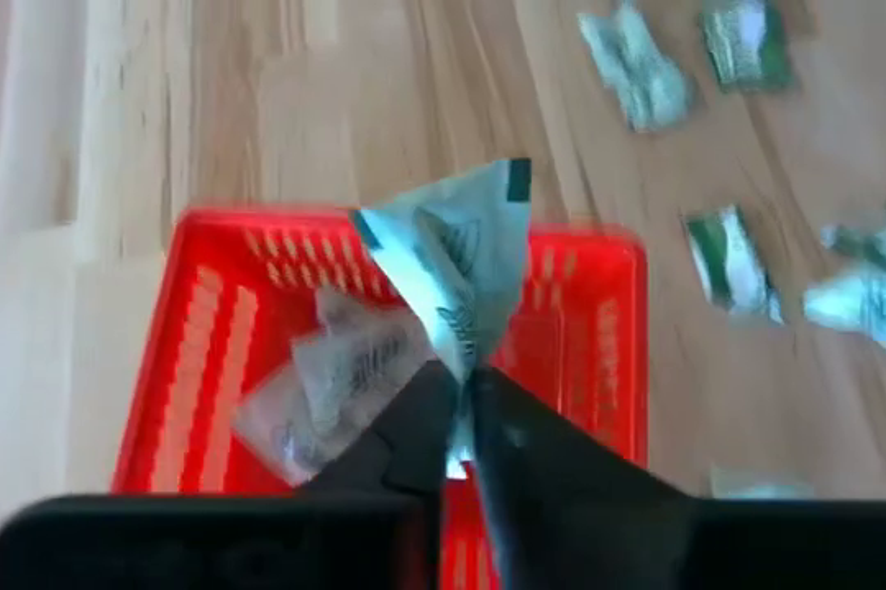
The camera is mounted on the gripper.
Should the end effector go left or right so it's aligned with the sachet near (332,371)?
Answer:
Left
How far does the sachet near (332,371) lie from the point of view of this shot (centimetres)?
Answer:
19 cm
